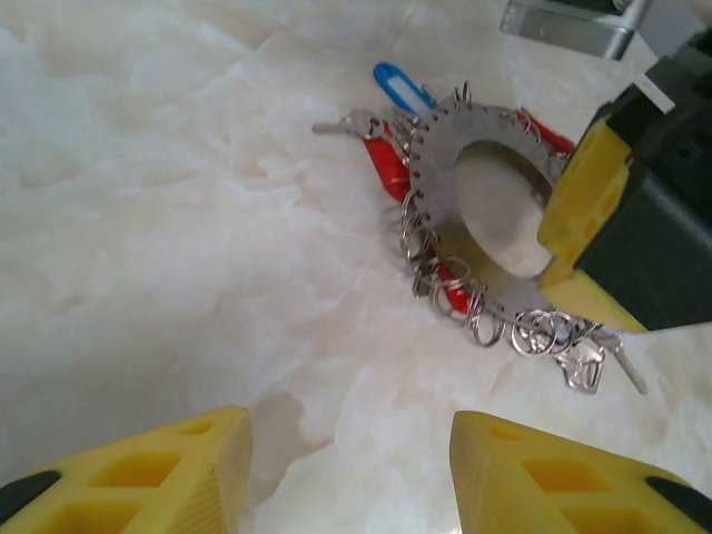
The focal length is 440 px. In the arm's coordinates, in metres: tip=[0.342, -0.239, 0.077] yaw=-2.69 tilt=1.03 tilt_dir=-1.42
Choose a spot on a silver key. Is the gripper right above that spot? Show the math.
Silver key: at (609, 342)
Where the gripper would land: (265, 457)
Error right in the image ≈ 0.188 m
Error up in the image ≈ 0.069 m
Image right, in the arm's axes = (cos(yaw), sin(yaw)) = (cos(-2.69), sin(-2.69)) = (-0.900, -0.436)
Image up, in the arm's axes = (-sin(yaw), cos(yaw)) = (0.436, -0.900)
Move = error right × image right + error up × image up = 0.188 × (-0.900, -0.436) + 0.069 × (0.436, -0.900) = (-0.139, -0.144) m
Goal = tip + move = (0.342, -0.239) + (-0.139, -0.144) = (0.203, -0.383) m
Length of the move = √((-0.139)² + (-0.144)²) = 0.200 m
Lined up (within 0.02 m)? 0.200 ≥ 0.02, so no
